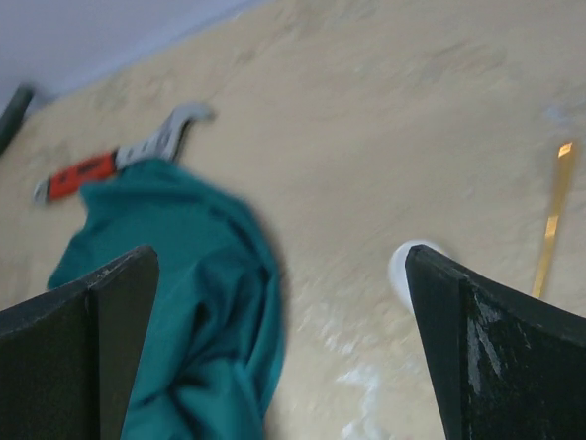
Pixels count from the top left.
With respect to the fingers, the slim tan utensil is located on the right.
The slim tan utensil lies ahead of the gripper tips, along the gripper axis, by 14.9 cm.
